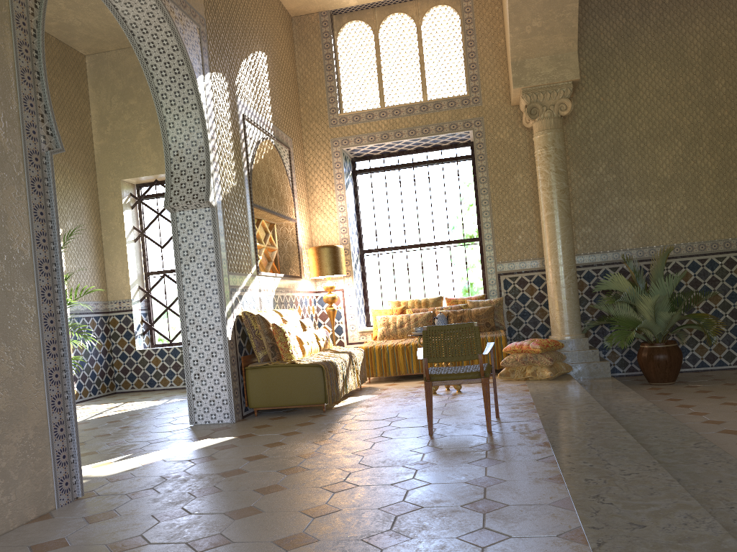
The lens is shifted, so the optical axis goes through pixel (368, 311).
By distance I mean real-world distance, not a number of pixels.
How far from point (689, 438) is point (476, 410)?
2595 millimetres

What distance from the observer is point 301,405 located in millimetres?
9378

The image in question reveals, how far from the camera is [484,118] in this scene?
13.2 m

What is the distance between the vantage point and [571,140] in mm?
12900

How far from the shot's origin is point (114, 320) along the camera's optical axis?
14951 mm

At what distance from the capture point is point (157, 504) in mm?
5274

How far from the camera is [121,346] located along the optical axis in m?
14.9

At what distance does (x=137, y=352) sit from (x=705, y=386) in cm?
1181

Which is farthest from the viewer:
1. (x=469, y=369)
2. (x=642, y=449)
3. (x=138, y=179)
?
(x=138, y=179)

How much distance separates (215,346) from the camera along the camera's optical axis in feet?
29.9

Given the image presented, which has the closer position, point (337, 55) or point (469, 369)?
point (469, 369)

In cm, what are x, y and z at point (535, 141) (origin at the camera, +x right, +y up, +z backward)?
(323, 328, -1231)

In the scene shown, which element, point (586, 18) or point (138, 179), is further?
point (138, 179)

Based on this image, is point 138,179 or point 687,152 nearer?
point 687,152

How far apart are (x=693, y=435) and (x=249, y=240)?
6.90 metres

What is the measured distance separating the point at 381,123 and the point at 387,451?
356 inches

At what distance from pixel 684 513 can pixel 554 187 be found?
8997 mm

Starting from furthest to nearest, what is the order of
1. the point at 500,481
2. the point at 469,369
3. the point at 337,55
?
the point at 337,55, the point at 469,369, the point at 500,481

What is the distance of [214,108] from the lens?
9431 millimetres

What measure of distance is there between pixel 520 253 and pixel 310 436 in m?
7.25

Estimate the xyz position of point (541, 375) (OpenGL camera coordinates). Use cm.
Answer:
(289, -107, -1064)

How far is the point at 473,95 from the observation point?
13248mm

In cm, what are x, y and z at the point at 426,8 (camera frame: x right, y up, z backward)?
(124, 649, -1365)
